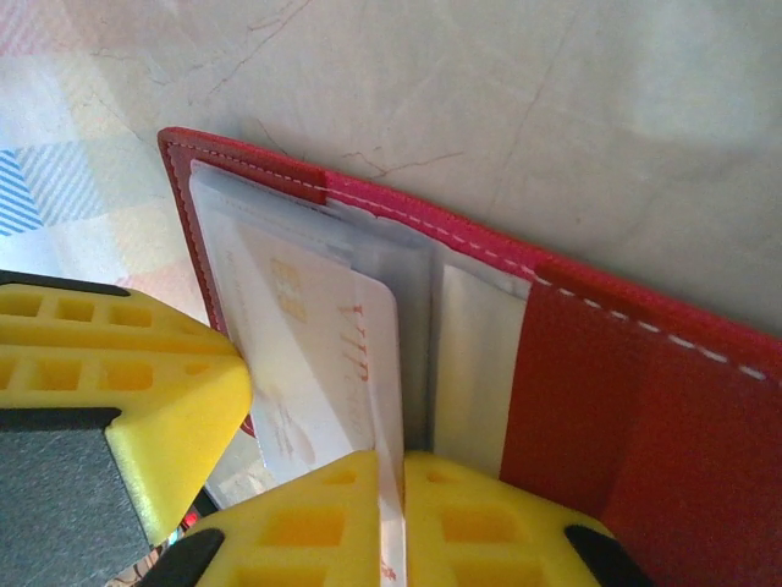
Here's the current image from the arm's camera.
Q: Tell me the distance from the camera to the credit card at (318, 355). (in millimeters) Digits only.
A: 94
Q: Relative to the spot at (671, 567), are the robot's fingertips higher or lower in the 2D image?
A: higher
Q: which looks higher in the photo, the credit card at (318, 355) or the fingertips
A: the credit card at (318, 355)
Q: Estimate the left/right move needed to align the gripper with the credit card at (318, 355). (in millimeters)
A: 15 left
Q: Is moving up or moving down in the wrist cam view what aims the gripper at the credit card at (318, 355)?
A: up
